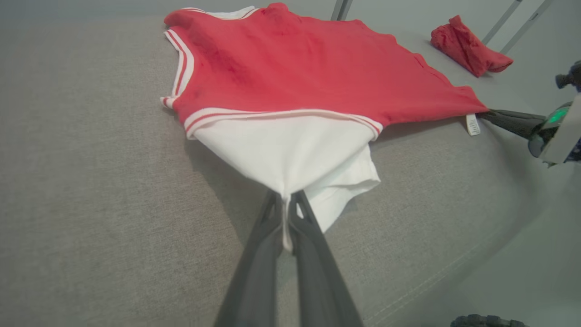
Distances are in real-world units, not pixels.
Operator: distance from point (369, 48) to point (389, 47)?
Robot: 6.1 centimeters
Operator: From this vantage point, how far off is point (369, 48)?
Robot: 36.0 centimeters
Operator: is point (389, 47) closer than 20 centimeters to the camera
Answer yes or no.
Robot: No
